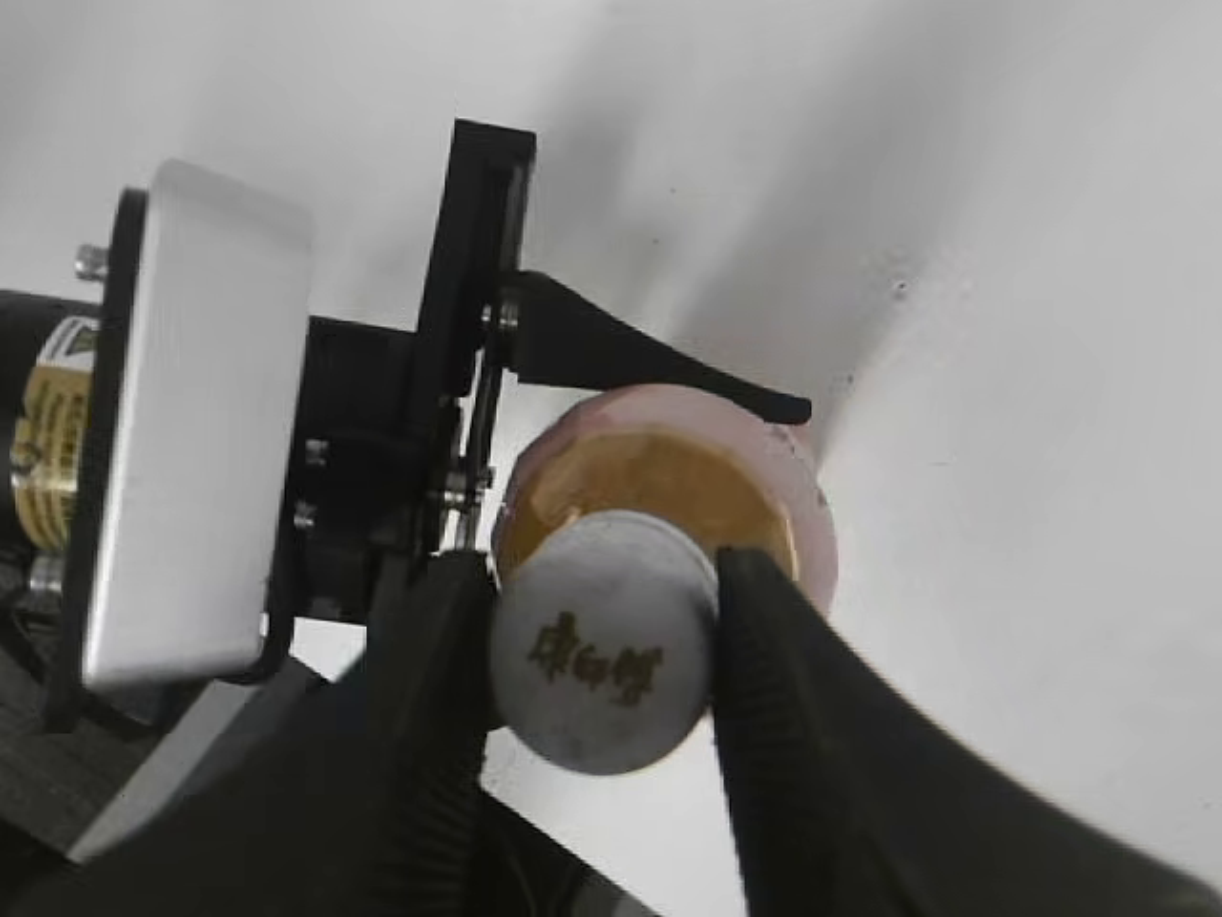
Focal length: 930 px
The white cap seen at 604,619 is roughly 0.9 in across.
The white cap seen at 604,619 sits 3.8 in from the camera.
